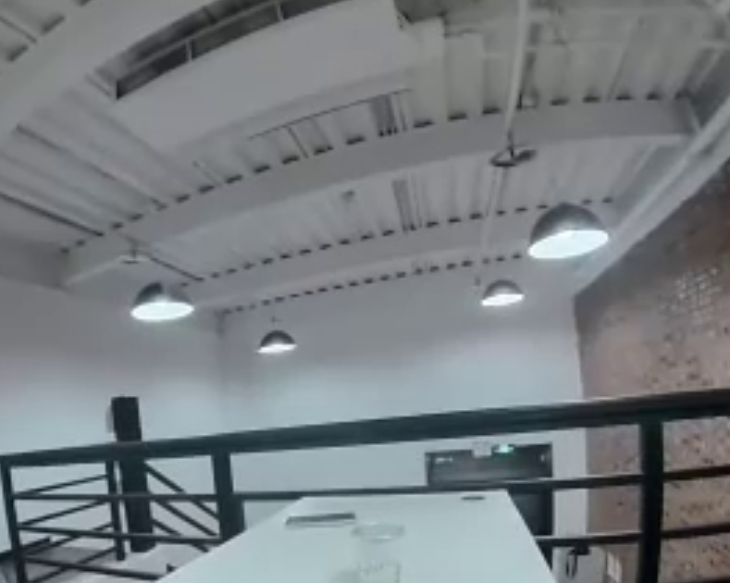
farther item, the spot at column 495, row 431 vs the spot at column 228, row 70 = the spot at column 228, row 70
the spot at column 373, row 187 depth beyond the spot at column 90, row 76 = 2.05 m
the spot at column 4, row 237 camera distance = 3.23 m
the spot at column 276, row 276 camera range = 5.48 m
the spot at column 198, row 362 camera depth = 6.04 m
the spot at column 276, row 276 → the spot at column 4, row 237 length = 3.21 m
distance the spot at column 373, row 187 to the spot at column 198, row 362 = 3.76 m
